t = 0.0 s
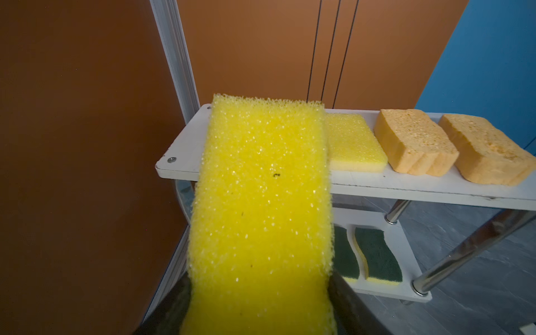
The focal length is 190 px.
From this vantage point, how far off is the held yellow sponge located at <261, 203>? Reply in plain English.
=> About 89 mm from the camera.
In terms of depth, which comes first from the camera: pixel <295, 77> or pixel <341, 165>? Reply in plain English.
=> Pixel <341, 165>.
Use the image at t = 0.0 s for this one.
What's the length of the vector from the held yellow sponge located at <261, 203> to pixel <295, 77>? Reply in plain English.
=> ~468 mm
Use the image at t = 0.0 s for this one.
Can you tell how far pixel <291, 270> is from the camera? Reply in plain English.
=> Close to 80 mm.
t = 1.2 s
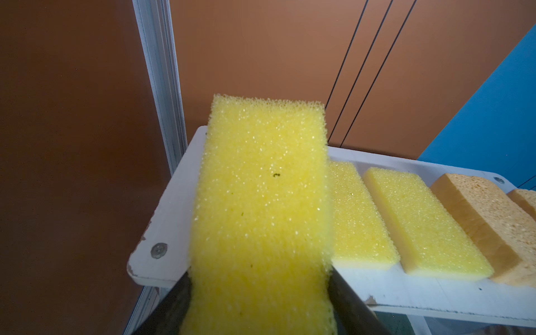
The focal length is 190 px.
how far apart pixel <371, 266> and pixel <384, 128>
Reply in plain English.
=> The distance is about 369 mm.
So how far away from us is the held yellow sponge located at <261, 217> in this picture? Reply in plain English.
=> About 85 mm from the camera.
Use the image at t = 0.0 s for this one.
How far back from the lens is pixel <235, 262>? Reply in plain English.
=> Estimated at 80 mm.
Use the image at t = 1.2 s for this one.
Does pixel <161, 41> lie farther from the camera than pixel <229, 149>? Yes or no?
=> yes
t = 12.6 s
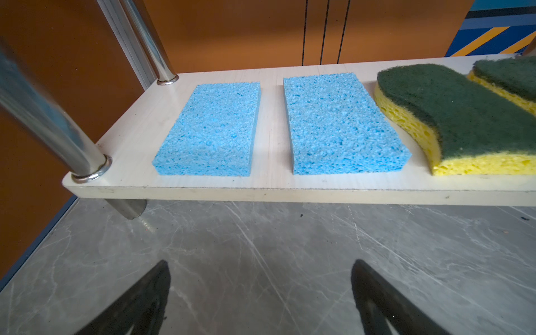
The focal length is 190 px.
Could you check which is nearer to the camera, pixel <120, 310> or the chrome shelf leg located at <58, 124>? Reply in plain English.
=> Going with pixel <120, 310>.
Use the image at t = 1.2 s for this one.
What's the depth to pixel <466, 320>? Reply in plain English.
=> Around 156 mm.
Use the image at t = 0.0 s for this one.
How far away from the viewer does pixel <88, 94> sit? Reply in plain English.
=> Estimated at 295 mm.
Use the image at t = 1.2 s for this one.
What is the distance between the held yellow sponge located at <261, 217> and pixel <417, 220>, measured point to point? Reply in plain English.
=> About 189 mm, straight-line.
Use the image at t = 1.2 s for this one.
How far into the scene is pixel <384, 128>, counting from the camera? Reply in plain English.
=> Pixel <384, 128> sits about 435 mm away.
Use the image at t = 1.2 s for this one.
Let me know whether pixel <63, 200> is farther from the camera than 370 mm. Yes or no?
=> no
